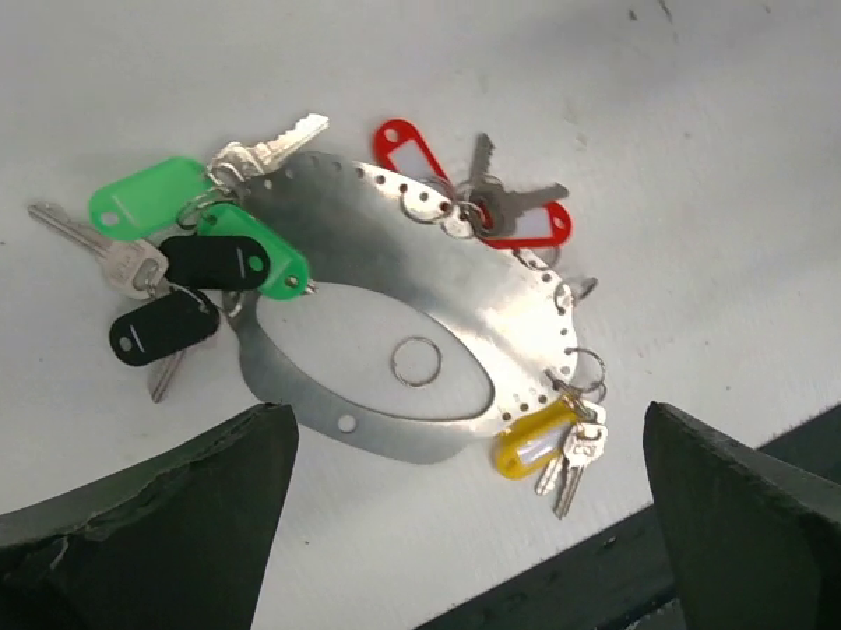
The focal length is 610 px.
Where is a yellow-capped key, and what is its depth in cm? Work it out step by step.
Position in the image: (531, 439)
Edges: (495, 463), (580, 415)
Size in pixels = √((580 − 495)² + (463 − 415)²) = 98 px
Actual size ≈ 4.9 cm
Depth = focal length × actual size / size in pixels = 610 × 4.9 / 98 = 30.5 cm
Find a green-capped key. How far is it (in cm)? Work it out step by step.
Position in the image: (136, 206)
Edges: (94, 224), (207, 176)
Size in pixels = √((207 − 94)² + (224 − 176)²) = 123 px
Actual size ≈ 4.6 cm
Depth = focal length × actual size / size in pixels = 610 × 4.6 / 123 = 22.8 cm
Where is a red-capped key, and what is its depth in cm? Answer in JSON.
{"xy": [404, 154], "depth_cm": 26.3}
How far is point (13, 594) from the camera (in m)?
0.06
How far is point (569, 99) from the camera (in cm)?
27.8
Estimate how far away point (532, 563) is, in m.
0.31
